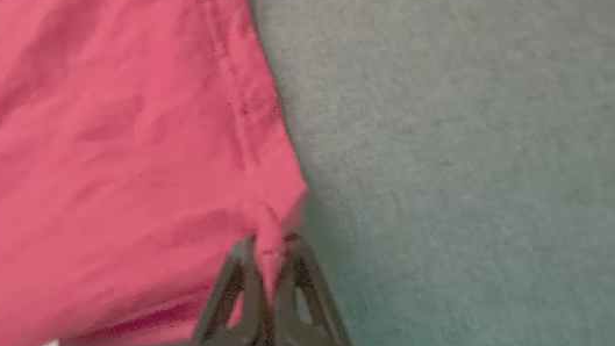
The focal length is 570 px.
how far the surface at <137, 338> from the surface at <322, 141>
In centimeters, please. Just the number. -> 8.9
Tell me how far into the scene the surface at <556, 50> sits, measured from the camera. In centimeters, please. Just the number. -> 18.6
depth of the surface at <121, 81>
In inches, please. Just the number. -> 8.7
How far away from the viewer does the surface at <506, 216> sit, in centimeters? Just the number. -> 16.8
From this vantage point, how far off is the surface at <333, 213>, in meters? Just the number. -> 0.183
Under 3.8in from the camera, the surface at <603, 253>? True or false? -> False
